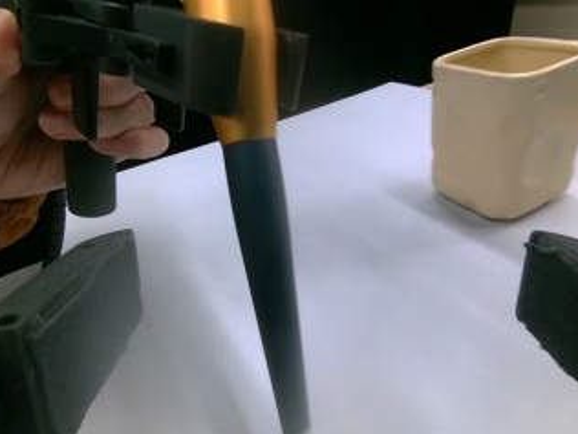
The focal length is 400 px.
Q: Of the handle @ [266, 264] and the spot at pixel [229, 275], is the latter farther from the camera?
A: yes
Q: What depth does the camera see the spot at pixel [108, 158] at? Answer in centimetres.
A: 20.3 cm.
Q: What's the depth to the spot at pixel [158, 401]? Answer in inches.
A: It's about 8.4 in away.
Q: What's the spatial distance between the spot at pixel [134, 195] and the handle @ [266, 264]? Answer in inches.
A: I'd say 14.2 in.
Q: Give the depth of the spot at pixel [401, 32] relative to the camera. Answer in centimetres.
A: Around 105.9 cm.
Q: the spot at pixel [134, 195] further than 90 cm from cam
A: no
